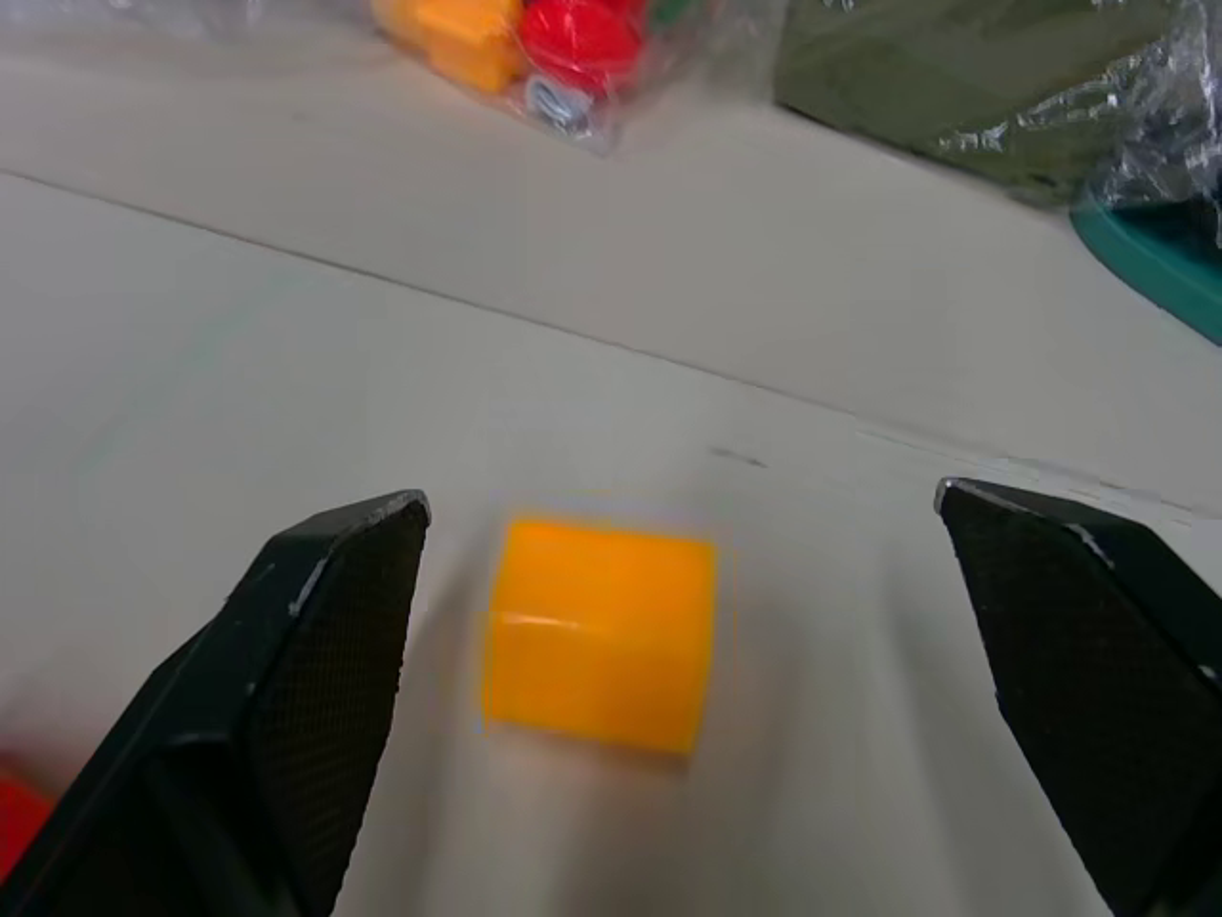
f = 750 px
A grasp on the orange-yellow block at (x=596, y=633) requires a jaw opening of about 3.0 centimeters.
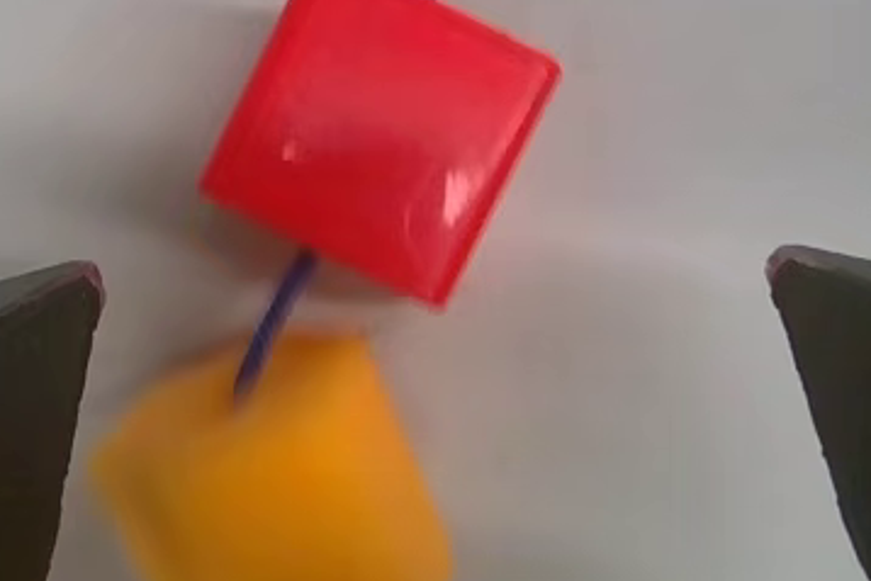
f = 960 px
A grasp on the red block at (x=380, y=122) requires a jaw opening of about 2.7 centimeters.
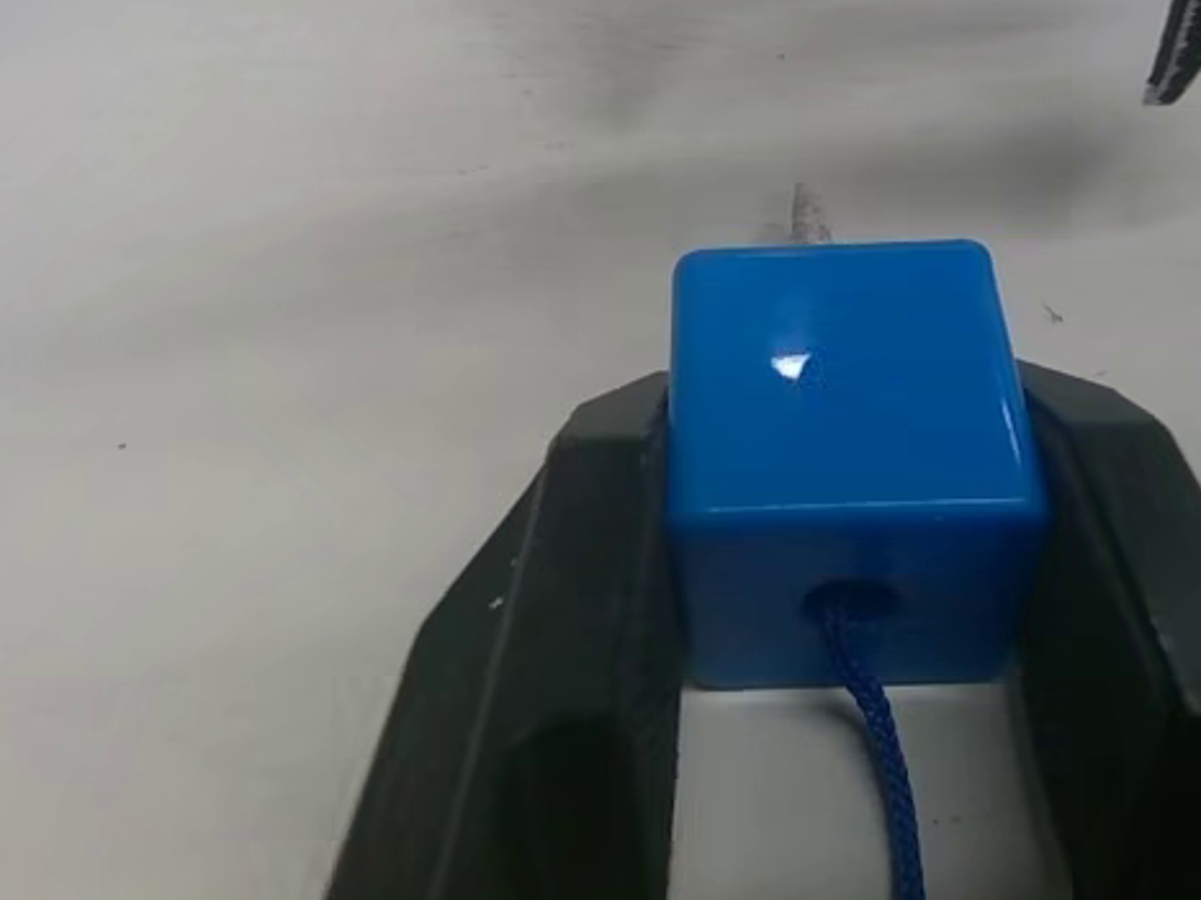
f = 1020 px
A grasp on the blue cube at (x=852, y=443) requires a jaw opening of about 2.7 centimeters.
